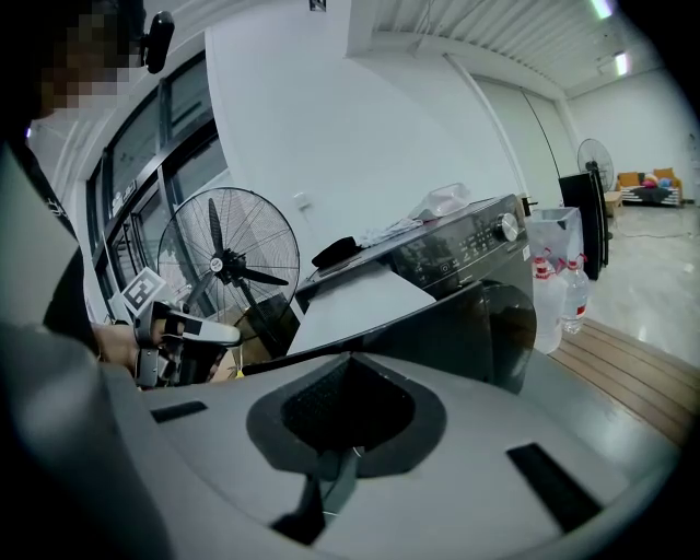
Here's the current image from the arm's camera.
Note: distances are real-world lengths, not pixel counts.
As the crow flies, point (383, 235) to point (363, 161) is 31.6 inches.
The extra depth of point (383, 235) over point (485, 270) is 7.4 inches.
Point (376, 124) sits 36.2 inches from the camera.
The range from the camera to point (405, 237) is 13.9 inches.
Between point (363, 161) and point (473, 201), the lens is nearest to point (473, 201).
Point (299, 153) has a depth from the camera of 36.2 inches.
